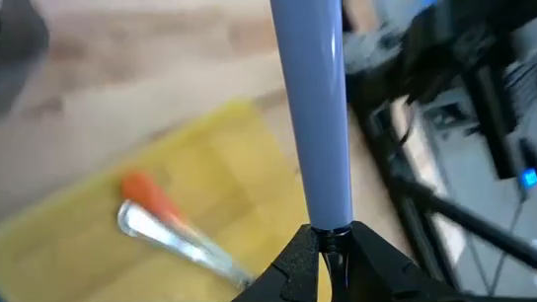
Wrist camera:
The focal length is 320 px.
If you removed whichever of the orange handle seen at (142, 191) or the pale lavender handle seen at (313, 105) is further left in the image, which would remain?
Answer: the pale lavender handle
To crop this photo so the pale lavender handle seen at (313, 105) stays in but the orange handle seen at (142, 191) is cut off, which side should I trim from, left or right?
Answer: left
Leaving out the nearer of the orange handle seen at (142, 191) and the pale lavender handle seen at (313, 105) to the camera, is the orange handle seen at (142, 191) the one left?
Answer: yes
